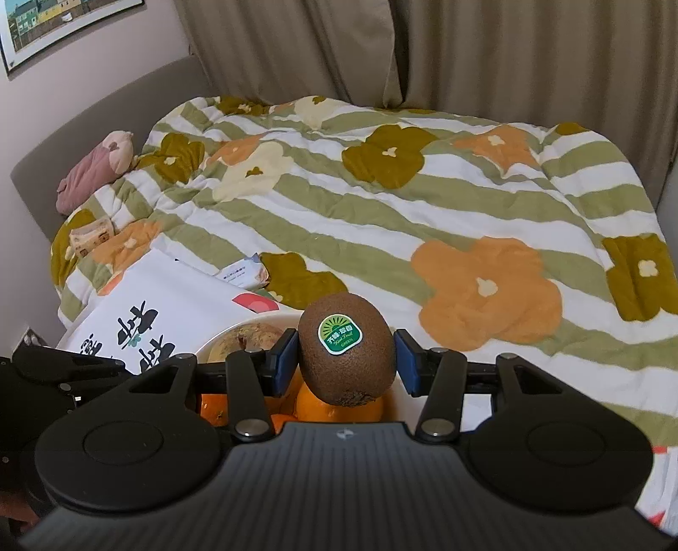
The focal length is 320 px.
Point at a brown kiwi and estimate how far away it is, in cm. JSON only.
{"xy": [354, 377], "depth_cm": 12.1}
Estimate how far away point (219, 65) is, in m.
1.315
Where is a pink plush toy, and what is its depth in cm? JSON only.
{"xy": [109, 159], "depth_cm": 85.6}
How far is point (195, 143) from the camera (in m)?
1.065
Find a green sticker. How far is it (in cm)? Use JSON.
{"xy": [340, 333], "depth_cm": 12.7}
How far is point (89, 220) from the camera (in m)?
0.803
